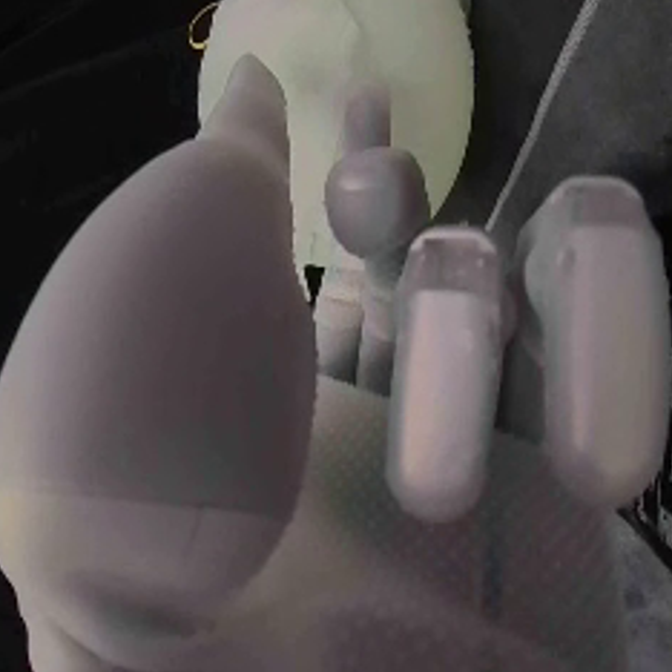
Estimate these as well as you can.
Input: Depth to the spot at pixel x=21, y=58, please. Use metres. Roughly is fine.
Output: Somewhere near 0.78 m.
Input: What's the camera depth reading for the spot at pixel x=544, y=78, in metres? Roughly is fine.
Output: Close to 0.15 m.
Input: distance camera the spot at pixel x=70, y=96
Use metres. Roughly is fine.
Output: Approximately 0.79 m.
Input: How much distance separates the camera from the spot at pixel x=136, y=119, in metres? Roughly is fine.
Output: Roughly 0.80 m from the viewpoint.
